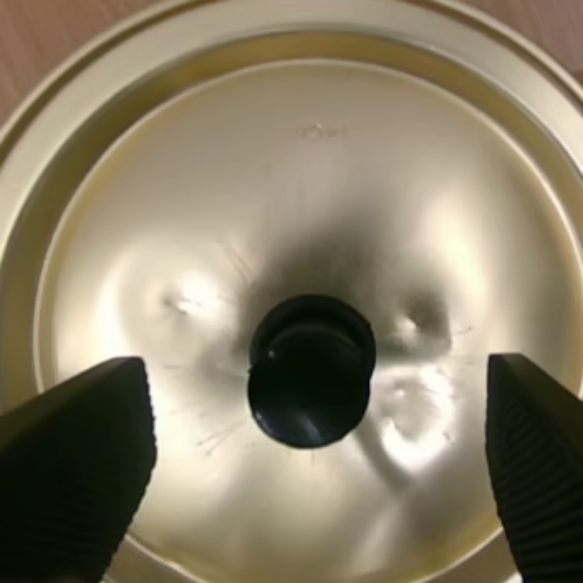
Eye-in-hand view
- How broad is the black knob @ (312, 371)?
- Approx. 24 millimetres.
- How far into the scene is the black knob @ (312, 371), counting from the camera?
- Approx. 121 millimetres.
